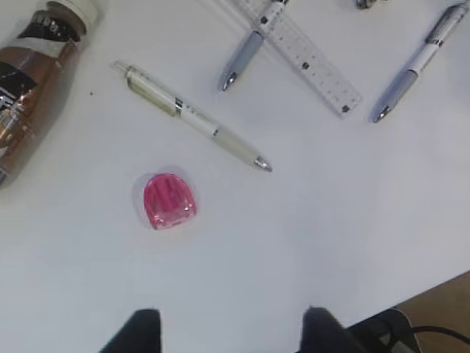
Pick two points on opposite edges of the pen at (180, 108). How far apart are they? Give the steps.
Actual span: about 15.0 cm
Opposite edges: (114, 66), (272, 167)
Span in the image = sqrt((272 - 114)^2 + (167 - 66)^2) = 188 px
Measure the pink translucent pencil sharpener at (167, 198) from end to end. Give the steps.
Actual span: about 4.1 cm
Opposite edges: (159, 174), (176, 225)
Span in the image = sqrt((176 - 159)^2 + (225 - 174)^2) = 54 px
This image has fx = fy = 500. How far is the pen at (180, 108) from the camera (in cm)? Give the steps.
Distance from the camera = focal length * actual span / span in the image = 500 * 15.0 / 188 = 39.9 cm
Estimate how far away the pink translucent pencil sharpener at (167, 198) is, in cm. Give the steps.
Distance from the camera = focal length * actual span / span in the image = 500 * 4.1 / 54 = 38.0 cm
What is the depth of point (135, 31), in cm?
41.0
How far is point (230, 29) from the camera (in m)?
0.423
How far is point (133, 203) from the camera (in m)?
0.396
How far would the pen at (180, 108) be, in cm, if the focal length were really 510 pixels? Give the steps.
Distance from the camera = focal length * actual span / span in the image = 510 * 15.0 / 188 = 40.7 cm
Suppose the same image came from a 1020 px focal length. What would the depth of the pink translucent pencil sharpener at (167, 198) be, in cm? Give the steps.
Distance from the camera = focal length * actual span / span in the image = 1020 * 4.1 / 54 = 77.4 cm
